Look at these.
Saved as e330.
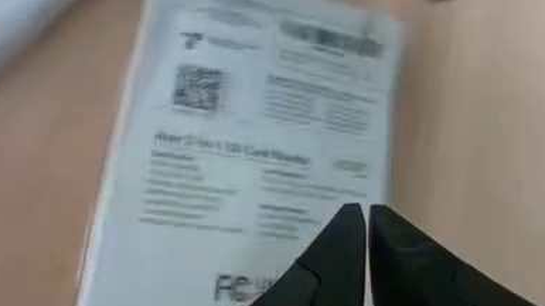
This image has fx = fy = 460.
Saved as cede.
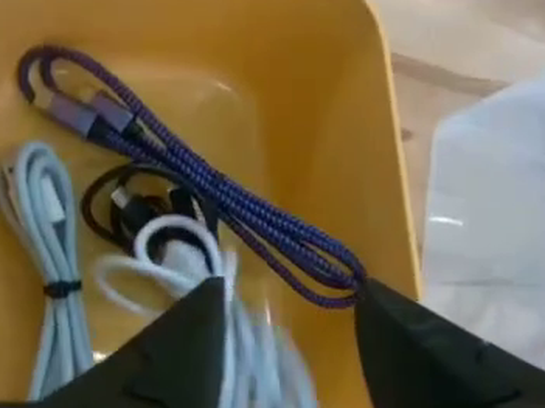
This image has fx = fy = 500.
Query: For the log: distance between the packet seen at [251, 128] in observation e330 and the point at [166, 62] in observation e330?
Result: ~35 mm
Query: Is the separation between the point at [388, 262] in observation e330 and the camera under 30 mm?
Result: Nope.
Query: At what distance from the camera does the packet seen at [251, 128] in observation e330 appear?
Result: Its depth is about 158 mm.
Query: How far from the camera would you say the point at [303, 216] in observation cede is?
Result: Depth: 225 mm.
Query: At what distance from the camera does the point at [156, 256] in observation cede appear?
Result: Estimated at 192 mm.
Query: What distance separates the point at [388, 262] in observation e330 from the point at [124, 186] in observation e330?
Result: That's roughly 92 mm.
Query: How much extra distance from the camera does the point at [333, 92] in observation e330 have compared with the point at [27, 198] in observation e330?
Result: Depth difference is 31 mm.
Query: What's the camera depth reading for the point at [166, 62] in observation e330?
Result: The point at [166, 62] in observation e330 sits about 153 mm away.
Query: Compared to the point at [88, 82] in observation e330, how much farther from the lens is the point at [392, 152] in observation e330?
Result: It's 25 mm deeper.
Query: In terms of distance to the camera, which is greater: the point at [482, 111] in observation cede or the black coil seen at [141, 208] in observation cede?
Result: The point at [482, 111] in observation cede, it's more distant.
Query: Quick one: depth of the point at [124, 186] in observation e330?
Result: Close to 144 mm.
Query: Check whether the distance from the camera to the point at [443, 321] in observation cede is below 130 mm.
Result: Yep.
